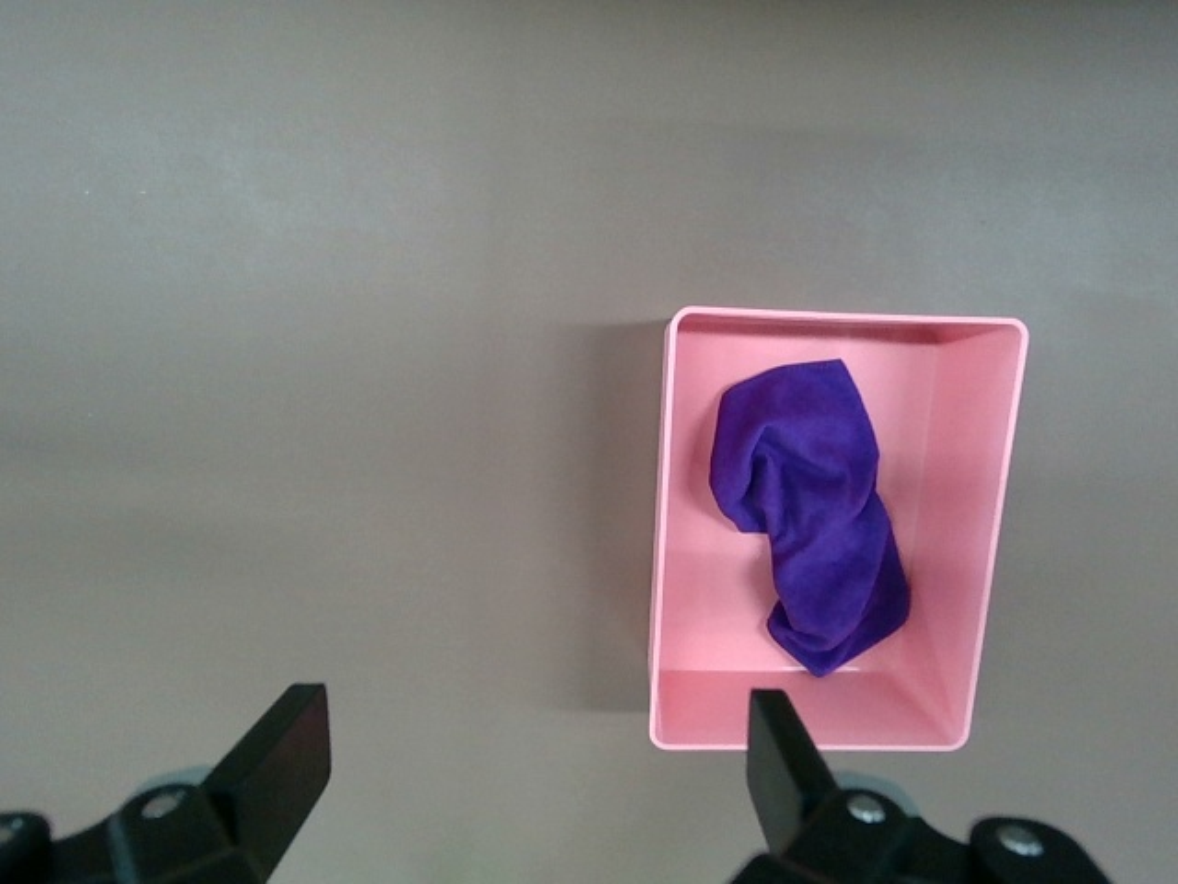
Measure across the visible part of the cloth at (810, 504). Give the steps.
Real size ≈ 25.3 cm
Edges: (758, 376), (869, 647)
Size in the image = √((869 − 758)² + (647 − 376)²) = 293 px
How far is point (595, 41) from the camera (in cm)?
52.3
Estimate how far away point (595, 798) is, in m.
0.643
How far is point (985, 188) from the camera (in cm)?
55.1
